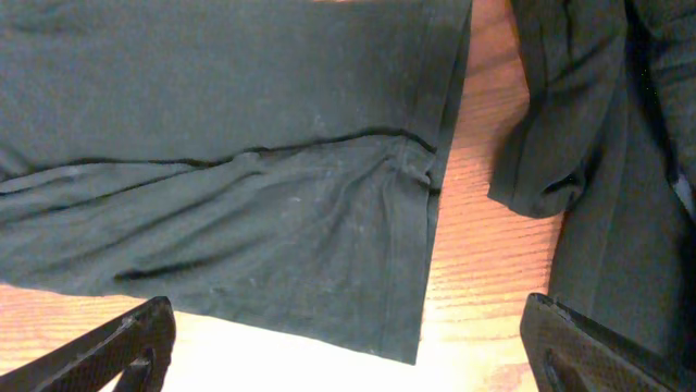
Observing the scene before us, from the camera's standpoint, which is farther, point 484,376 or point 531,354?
point 484,376

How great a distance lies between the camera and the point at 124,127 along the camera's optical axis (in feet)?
0.93

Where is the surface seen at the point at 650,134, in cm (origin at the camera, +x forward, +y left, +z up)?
(20.7, -18.1, 3.6)

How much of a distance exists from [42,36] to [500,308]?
0.42 meters

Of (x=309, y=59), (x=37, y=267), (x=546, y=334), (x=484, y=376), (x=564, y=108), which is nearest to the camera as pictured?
(x=546, y=334)

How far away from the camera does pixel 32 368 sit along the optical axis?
0.06 m

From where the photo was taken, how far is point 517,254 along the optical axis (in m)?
0.23

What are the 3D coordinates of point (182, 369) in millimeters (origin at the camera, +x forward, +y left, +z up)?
(270, 125, -135)

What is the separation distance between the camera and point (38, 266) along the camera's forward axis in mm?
295

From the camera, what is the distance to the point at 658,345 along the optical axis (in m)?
0.21

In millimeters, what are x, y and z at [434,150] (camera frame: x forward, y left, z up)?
(239, -61, 30)

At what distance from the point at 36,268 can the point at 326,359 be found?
25.8 centimetres

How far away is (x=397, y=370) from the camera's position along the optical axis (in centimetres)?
24.1

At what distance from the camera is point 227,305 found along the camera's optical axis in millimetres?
263

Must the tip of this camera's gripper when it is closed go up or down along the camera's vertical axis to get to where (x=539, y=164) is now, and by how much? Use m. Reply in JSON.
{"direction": "up", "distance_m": 0.052}

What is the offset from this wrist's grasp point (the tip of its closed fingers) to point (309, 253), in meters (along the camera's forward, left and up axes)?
(0.158, 0.025, -0.007)

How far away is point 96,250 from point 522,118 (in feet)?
1.11

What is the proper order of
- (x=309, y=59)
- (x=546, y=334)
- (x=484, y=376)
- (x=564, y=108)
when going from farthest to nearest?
(x=309, y=59) → (x=484, y=376) → (x=564, y=108) → (x=546, y=334)

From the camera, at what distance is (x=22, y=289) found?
298 millimetres

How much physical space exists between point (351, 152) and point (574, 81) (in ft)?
0.46

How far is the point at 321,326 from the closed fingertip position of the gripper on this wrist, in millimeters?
167

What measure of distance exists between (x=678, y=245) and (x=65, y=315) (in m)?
0.44

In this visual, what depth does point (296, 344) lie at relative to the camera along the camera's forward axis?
0.833ft

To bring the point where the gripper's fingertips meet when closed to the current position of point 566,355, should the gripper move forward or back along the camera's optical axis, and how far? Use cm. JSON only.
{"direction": "back", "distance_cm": 2.0}

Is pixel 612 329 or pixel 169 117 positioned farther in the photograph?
pixel 169 117

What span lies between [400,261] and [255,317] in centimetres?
11.5

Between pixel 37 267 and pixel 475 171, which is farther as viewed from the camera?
pixel 37 267
